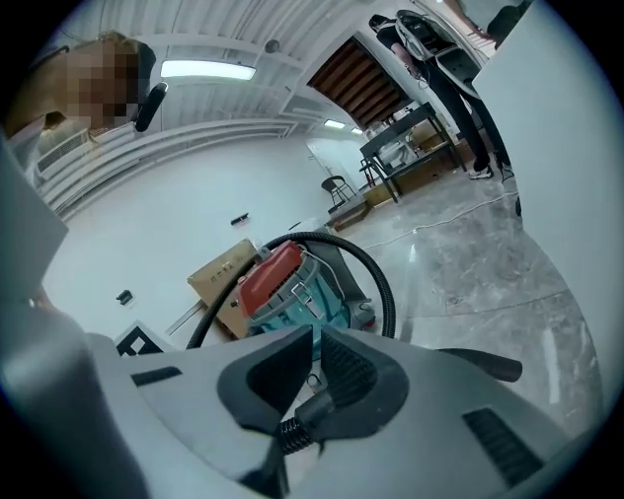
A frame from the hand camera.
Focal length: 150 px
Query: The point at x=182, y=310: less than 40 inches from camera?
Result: nope
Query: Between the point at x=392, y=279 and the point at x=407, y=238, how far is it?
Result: around 15.9 inches
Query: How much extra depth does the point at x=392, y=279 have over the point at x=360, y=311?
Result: around 6.9 inches
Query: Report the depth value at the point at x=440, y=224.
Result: around 29.5 inches
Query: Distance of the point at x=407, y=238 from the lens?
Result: around 35.5 inches
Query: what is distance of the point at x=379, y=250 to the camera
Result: around 39.7 inches
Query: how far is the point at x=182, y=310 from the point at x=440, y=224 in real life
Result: around 99.5 inches
